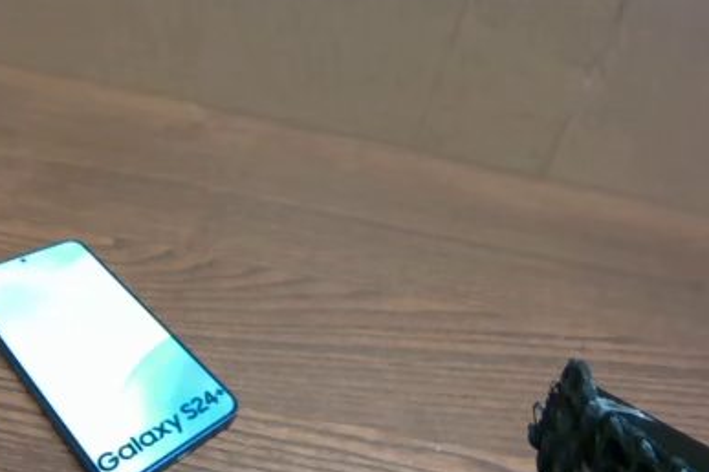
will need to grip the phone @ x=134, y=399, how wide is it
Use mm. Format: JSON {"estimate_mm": 72}
